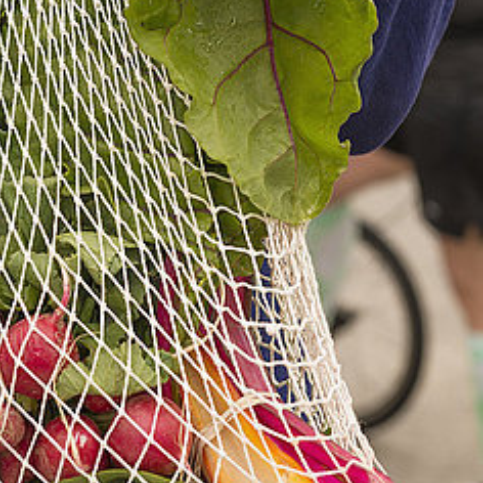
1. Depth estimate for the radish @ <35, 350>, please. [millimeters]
Depth: 974 mm.
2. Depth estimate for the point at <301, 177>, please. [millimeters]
Depth: 985 mm.
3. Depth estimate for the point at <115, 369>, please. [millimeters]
Depth: 979 mm.
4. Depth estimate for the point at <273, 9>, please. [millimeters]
Depth: 970 mm.
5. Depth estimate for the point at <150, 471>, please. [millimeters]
Depth: 978 mm.
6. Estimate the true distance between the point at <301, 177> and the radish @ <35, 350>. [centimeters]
They're about 13.6 cm apart.
